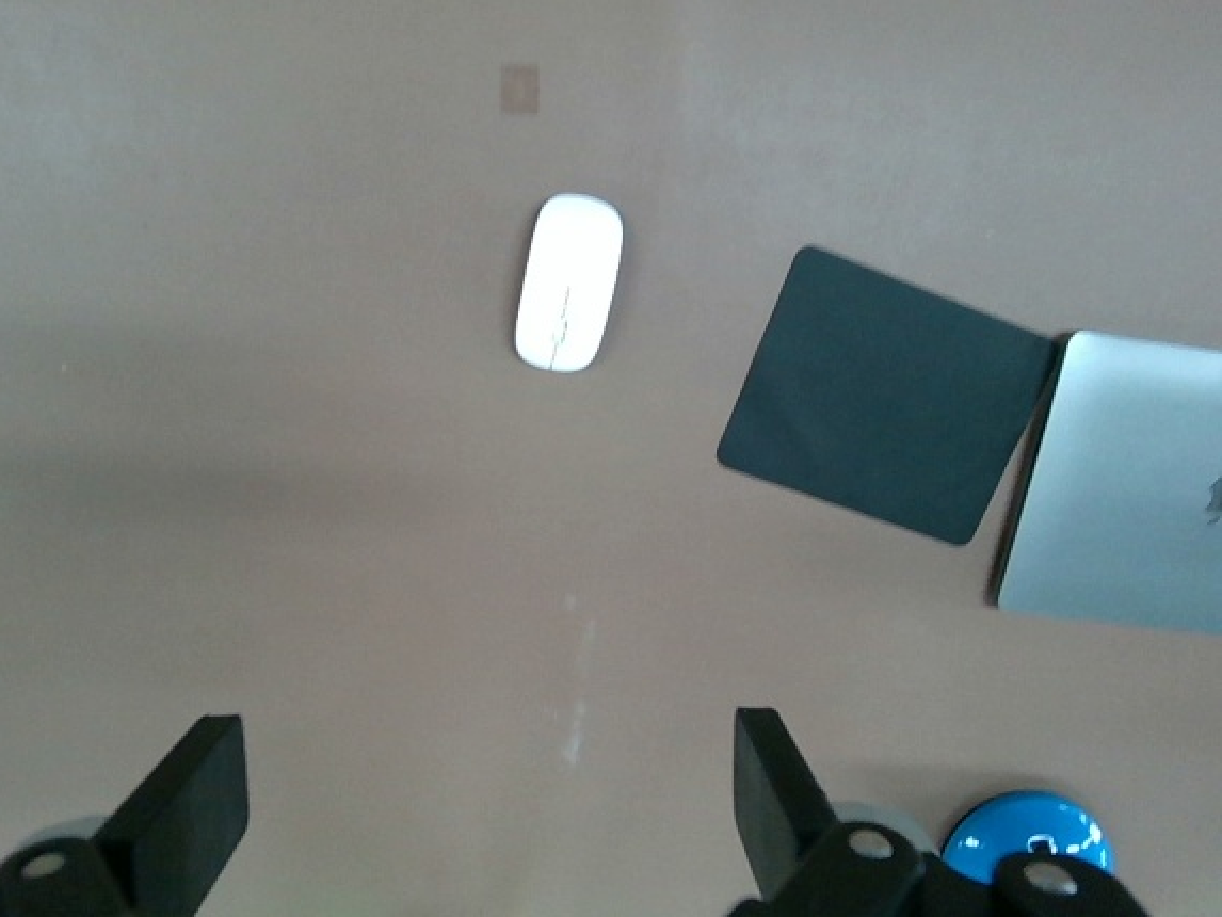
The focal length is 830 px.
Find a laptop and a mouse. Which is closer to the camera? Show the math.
Laptop: pixel (1116, 542), depth ≈ 60.6 cm
Mouse: pixel (579, 233), depth ≈ 52.1 cm
Comparison: 52.1 < 60.6
Closer to the camera: mouse
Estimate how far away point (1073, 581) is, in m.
0.611
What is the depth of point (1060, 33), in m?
0.530
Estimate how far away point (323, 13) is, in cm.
50.0
